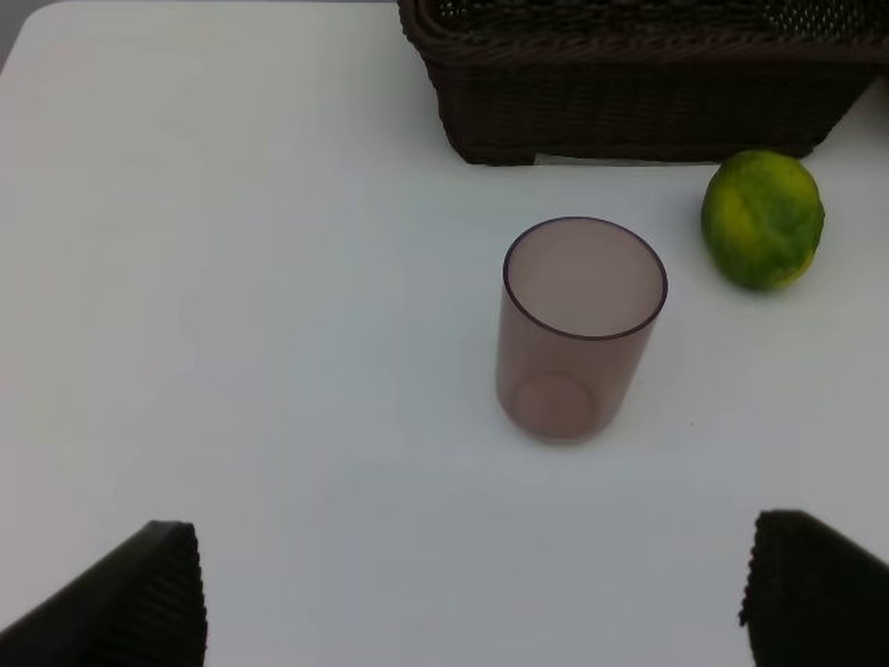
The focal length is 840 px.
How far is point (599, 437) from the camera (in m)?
0.410
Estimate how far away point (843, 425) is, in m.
0.416
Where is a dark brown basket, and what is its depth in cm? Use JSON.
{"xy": [616, 79], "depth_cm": 46.2}
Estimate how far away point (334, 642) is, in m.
0.347
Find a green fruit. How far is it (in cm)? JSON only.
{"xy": [764, 211], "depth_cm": 43.0}
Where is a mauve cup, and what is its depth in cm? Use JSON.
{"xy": [585, 284], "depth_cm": 36.8}
